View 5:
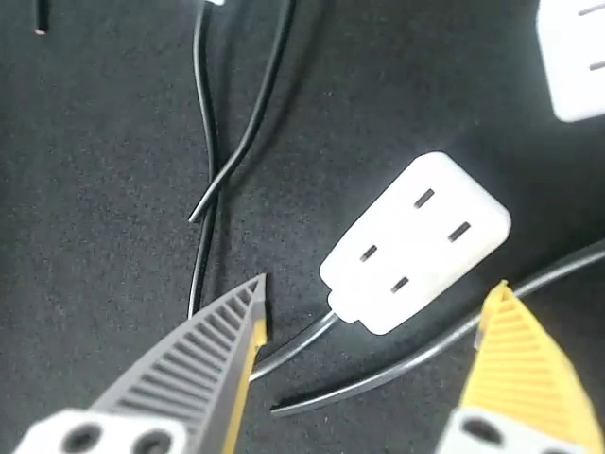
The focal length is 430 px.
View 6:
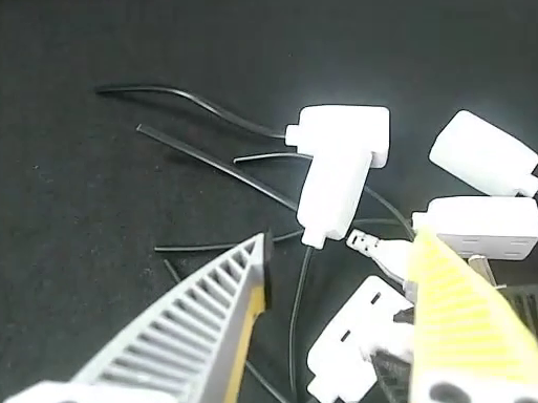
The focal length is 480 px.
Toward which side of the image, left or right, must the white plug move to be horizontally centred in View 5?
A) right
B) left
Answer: B)
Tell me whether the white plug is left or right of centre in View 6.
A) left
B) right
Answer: B)
